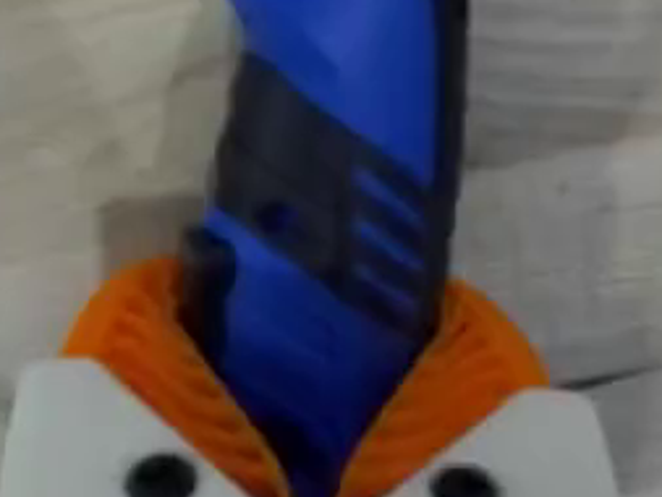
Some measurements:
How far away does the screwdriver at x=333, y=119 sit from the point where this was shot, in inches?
~6 inches

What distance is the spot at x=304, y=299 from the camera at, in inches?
~7 inches

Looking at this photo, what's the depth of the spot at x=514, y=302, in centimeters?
~22 centimeters

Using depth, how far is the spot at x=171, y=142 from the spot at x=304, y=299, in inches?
~2 inches

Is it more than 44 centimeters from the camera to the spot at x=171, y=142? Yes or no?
no

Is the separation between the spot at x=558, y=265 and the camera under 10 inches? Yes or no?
yes

